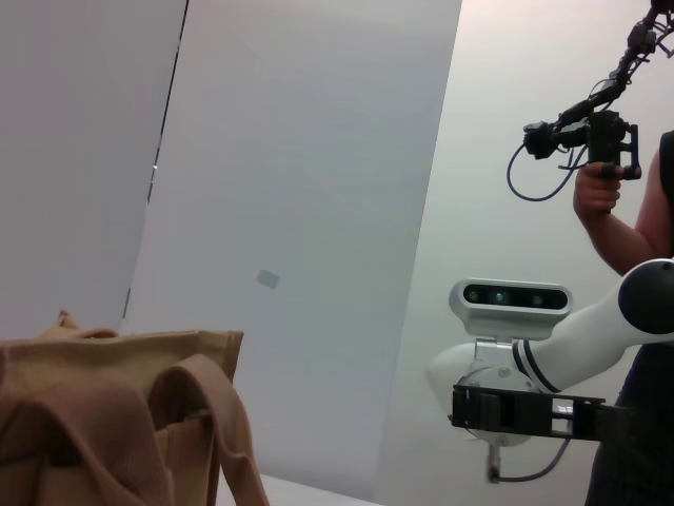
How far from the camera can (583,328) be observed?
0.608 meters

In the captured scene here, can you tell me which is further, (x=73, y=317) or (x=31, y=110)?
(x=73, y=317)

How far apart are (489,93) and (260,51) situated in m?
1.116

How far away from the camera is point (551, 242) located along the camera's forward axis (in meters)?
1.852

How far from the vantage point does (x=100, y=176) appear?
859 millimetres

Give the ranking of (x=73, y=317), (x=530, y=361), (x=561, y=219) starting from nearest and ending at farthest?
(x=530, y=361) < (x=73, y=317) < (x=561, y=219)

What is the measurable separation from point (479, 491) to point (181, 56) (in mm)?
1397

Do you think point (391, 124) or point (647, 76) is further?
point (647, 76)

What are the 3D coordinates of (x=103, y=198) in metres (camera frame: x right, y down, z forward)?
(-0.306, -0.077, 0.872)

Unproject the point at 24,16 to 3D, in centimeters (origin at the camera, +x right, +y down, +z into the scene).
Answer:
(-32.3, -25.3, 68.4)

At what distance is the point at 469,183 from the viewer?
189.4 centimetres

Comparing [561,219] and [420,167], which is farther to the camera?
[561,219]

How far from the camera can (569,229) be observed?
184.9 cm

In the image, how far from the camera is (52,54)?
0.735 meters

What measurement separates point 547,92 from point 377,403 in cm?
132.4

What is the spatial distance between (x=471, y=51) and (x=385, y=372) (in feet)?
4.344

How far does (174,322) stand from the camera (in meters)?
0.956

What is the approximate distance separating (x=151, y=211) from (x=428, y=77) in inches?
18.01

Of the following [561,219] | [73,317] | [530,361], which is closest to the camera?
[530,361]

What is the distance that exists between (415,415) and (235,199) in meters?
1.068

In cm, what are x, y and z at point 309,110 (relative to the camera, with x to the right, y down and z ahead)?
(-3.1, -21.7, 95.5)

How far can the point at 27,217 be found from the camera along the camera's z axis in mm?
736

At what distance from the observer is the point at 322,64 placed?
95.7cm
